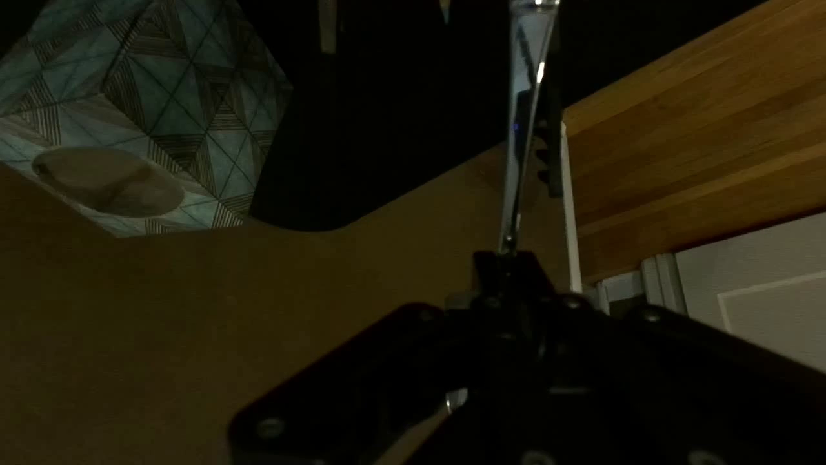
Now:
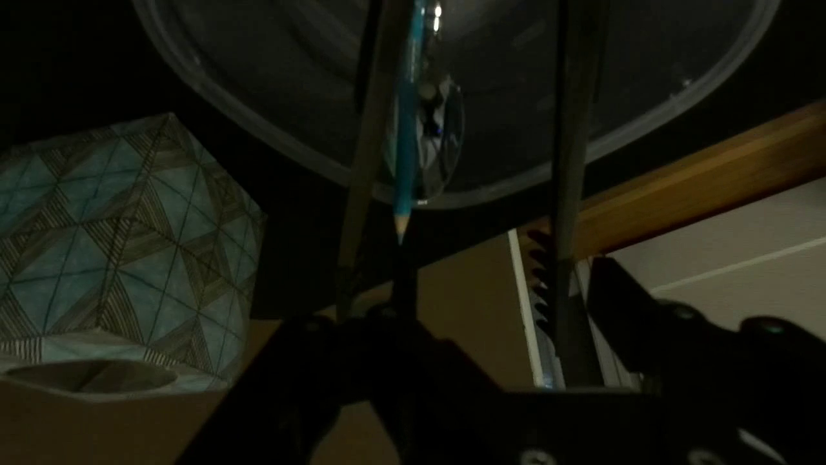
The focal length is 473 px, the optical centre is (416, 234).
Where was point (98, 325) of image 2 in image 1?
[102, 92]
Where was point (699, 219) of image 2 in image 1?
[788, 220]
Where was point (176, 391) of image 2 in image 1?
[188, 220]
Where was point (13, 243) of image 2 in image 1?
[50, 43]
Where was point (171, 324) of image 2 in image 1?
[177, 128]
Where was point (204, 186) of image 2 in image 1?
[225, 24]
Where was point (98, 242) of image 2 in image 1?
[115, 35]
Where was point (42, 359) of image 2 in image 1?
[62, 141]
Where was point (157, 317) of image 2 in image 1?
[163, 114]
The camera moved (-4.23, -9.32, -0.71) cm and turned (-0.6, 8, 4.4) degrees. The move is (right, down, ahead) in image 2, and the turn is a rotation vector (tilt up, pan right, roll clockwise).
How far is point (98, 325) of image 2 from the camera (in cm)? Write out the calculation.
In image 1: (102, 92)
Lens distortion: small
Corrected for the turn = (102, 92) rotated by (0.6, -8, -4.4) degrees = (-17, 100)
Shift in y = 100 - 325 = -225 px
Pixels from centre = 100 - 234 = -134 px
Depth = (focal length * move down - pixels from centre * move ahead) / shift = (473 * (-9.32) - (-134) * (-0.71)) / (-225) = (-4408.36 - 95.14) / (-225) = -4503.5 / (-225) = 20.0 cm
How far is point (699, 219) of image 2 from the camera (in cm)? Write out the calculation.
In image 1: (788, 220)
Lens distortion: small
Corrected for the turn = (788, 220) rotated by (0.6, -8, -4.4) degrees = (689, 193)
Shift in y = 193 - 219 = -26 px
Pixels from centre = 193 - 234 = -41 px
Depth = (focal length * move down - pixels from centre * move ahead) / shift = (473 * (-9.32) - (-41) * (-0.71)) / (-26) = (-4408.36 - 29.11) / (-26) = -4437.47 / (-26) = 170.7 cm
